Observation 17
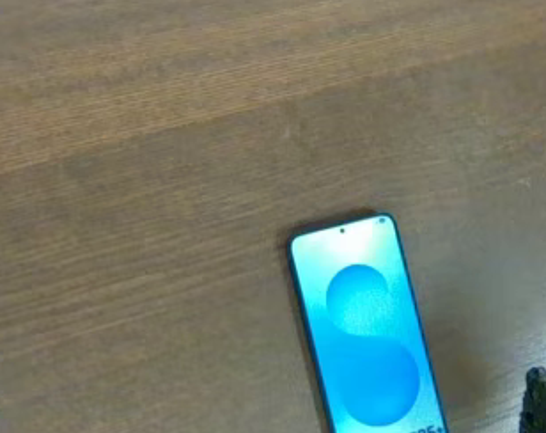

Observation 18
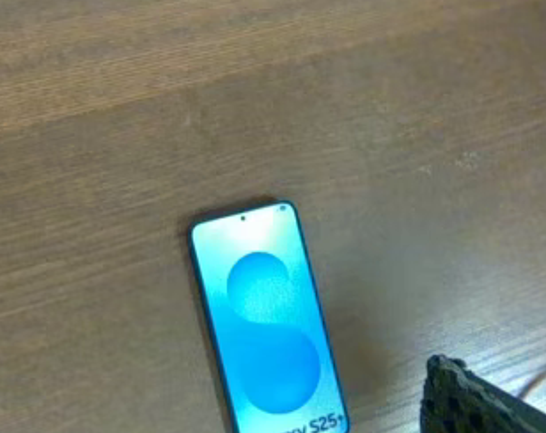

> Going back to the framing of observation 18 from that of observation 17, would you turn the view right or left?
right
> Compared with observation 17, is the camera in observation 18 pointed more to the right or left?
right
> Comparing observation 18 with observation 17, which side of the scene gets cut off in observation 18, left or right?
left
